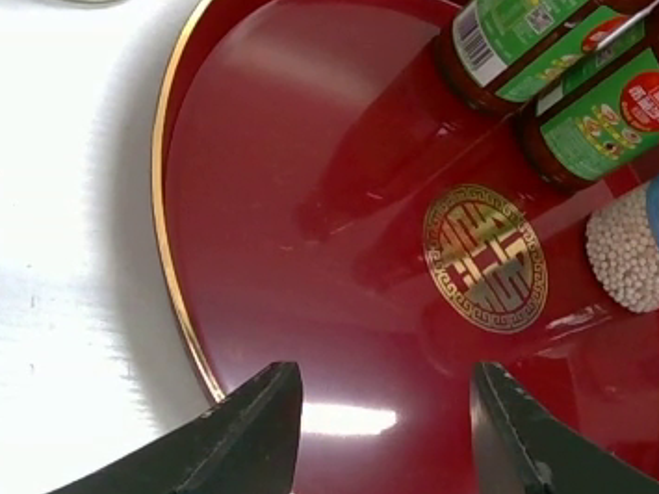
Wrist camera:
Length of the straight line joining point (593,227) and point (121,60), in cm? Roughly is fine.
22 cm
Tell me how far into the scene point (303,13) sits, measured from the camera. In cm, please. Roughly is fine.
32 cm
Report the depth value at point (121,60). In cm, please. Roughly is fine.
27 cm
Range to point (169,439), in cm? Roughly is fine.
10 cm
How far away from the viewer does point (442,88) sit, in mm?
342 mm
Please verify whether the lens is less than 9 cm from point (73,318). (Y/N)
N
